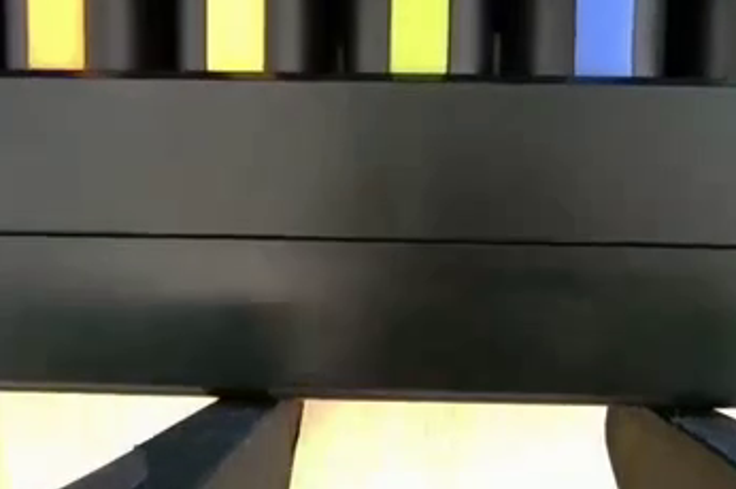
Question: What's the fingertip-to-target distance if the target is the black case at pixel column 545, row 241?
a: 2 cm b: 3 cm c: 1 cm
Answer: b

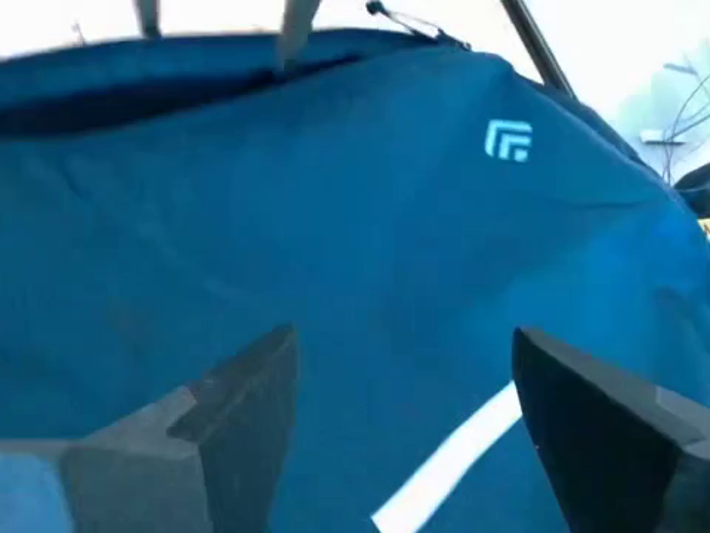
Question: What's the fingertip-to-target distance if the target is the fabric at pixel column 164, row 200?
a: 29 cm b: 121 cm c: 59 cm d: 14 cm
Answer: d

